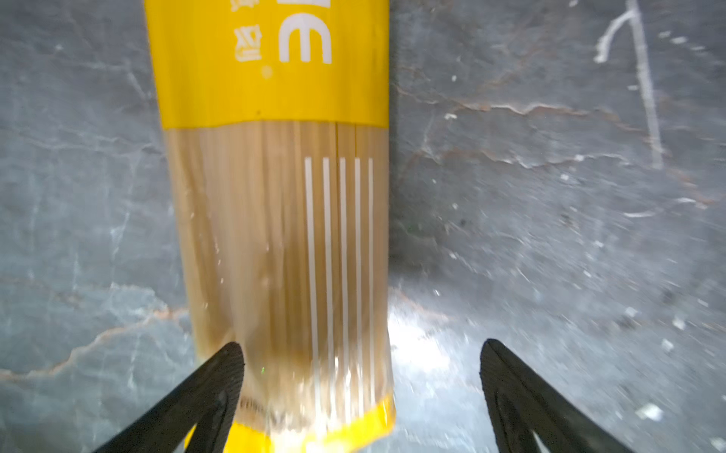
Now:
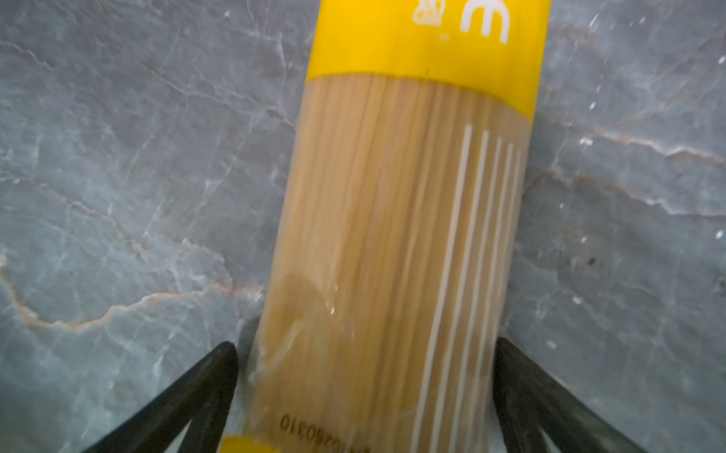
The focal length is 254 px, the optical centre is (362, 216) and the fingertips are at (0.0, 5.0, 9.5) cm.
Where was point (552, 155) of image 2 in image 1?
[422, 136]
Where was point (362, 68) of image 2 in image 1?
[203, 123]
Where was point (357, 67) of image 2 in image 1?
[199, 122]
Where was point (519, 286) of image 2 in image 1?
[406, 256]
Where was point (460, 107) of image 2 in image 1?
[302, 140]
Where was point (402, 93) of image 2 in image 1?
[243, 137]
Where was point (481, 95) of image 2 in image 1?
[319, 123]
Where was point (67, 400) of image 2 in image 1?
[69, 421]
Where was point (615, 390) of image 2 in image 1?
[486, 313]
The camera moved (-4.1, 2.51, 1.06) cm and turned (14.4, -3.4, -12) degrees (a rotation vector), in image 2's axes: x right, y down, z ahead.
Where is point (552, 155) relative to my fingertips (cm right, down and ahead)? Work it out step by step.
Match in image 1: (422, 136)
Lens distortion: small
Corrected for the turn = (422, 136) rotated by (-14.4, 3.4, 12) degrees = (444, 216)
Shift in x = 444 - 552 = -108 px
Pixels from centre = 444 - 362 = 82 px
Depth = (focal length * move right - pixels from centre * move ahead) / shift = (254 * (-4.1) - 82 * 1.06) / (-108) = (-1041.4 - 86.92) / (-108) = -1128.32 / (-108) = 10.4 cm
Right of the camera = (x - centre x) * depth / focal length = (552 - 362) * 10.4 / 254 = 7.8 cm
Down from the camera = (y - centre y) * depth / focal length = (155 - 216) * 10.4 / 254 = -2.5 cm
From the fingertips = (right, down, depth) - fingertips = (7.8, -2.5, 10.4) - (0.0, 5.0, 9.5) = (7.8, -7.5, 0.9) cm
Is that point where the fingertips would close? no
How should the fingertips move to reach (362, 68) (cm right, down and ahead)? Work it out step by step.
Match in image 1: (203, 123)
Lens distortion: small
Corrected for the turn = (203, 123) rotated by (-14.4, 3.4, 12) degrees = (247, 166)
Shift in x = 247 - 362 = -115 px
Pixels from centre = 247 - 362 = -115 px
Depth = (focal length * move right - pixels from centre * move ahead) / shift = (254 * (-4.1) - (-115) * 1.06) / (-115) = (-1041.4 - (-121.9)) / (-115) = -919.5 / (-115) = 8.0 cm
Right of the camera ≈ 0.0 cm
Down from the camera ≈ -4.3 cm
From the fingertips = (right, down, depth) - fingertips = (0.0, -4.3, 8.0) - (0.0, 5.0, 9.5) = (0.0, -9.3, -1.5) cm
Is that point where the fingertips would close? no
